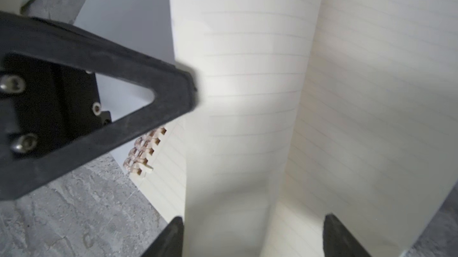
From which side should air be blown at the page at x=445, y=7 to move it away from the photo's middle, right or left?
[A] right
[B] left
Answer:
[B] left
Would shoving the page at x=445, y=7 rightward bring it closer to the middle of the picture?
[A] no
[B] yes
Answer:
[A] no
